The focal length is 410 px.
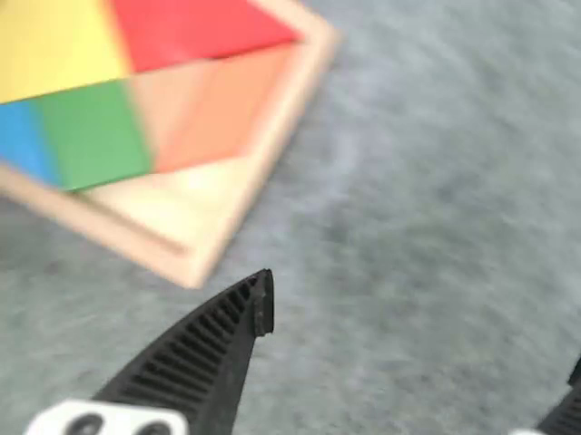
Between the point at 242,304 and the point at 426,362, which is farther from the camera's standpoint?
the point at 426,362

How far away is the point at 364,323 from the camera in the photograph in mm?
183

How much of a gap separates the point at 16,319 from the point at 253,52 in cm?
14.1

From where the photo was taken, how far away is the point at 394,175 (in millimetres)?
179

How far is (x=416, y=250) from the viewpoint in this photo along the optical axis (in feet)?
0.600

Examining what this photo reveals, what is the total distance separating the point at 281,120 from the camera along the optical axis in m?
0.165

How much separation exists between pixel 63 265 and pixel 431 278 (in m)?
0.155

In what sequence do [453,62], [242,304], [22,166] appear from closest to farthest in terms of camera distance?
[242,304] < [22,166] < [453,62]

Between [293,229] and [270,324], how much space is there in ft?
0.203

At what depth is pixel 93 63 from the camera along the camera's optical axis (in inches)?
5.91

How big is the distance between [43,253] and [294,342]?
4.27 inches

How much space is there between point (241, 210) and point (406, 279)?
3.12 inches

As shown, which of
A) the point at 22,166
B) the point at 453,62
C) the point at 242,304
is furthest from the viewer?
the point at 453,62

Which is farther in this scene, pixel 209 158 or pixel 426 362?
pixel 426 362

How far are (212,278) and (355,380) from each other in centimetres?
7.9

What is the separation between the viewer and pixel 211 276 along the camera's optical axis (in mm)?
172

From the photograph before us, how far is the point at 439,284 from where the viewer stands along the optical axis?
0.609ft

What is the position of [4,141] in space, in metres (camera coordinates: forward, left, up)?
(0.149, 0.108, 0.028)

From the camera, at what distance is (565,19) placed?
184 mm

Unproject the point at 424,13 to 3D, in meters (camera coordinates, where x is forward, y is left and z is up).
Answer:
(0.175, -0.053, 0.087)

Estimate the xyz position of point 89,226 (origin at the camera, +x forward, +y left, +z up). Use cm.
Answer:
(15.8, 8.1, -0.3)

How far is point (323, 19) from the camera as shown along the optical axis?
0.169 meters
